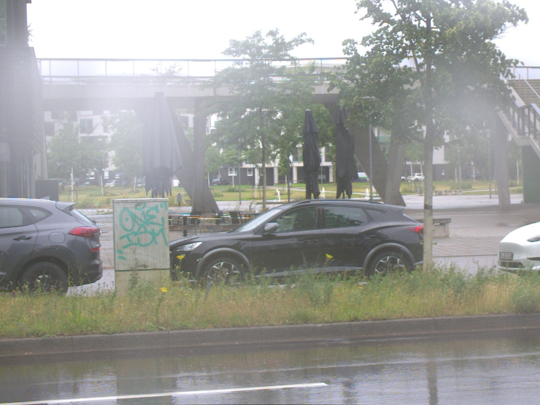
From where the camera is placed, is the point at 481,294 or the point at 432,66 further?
the point at 432,66

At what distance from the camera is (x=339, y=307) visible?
43.5ft

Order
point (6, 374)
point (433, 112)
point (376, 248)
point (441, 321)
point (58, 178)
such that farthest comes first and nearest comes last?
point (58, 178) > point (376, 248) > point (433, 112) > point (441, 321) > point (6, 374)

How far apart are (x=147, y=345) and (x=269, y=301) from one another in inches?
90.3

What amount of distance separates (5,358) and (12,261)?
5610 mm

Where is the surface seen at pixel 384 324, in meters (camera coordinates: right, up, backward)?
(1.27, -1.33, -12.78)

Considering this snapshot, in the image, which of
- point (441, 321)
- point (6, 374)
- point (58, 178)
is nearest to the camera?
point (6, 374)

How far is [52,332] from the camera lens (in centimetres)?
1203

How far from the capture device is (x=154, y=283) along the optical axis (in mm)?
16051

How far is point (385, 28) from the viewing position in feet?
55.0

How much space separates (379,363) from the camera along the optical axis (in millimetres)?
12968

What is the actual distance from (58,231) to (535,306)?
7.48 m

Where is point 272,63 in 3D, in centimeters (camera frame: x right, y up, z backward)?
(9, 567, -4749)

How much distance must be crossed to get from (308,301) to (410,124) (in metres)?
3.52

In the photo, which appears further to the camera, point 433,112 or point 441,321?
point 433,112

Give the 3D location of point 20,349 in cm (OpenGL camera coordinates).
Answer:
(-254, -148, -1174)

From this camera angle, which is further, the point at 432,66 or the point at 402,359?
the point at 432,66

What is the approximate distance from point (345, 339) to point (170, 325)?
6.21ft

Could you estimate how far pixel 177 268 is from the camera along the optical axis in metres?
16.1

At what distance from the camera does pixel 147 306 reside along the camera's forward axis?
13.5 meters

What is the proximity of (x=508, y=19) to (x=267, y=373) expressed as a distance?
5286 mm

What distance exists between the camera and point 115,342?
39.4 feet

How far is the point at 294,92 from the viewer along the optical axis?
47.9 metres
